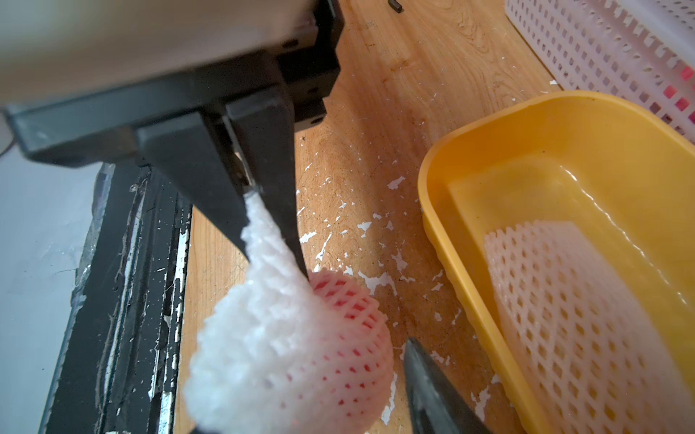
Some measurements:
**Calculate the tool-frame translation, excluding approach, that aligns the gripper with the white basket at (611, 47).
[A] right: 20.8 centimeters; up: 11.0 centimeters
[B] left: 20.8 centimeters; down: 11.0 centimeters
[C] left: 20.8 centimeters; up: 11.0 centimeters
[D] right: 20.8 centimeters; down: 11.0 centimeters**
A

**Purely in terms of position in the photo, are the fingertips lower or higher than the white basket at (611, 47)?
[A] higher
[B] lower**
B

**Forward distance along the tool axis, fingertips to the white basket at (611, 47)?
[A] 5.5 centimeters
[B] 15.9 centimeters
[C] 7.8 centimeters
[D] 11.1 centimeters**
B

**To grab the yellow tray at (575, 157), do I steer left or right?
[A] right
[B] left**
A

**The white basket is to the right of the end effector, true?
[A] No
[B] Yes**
B

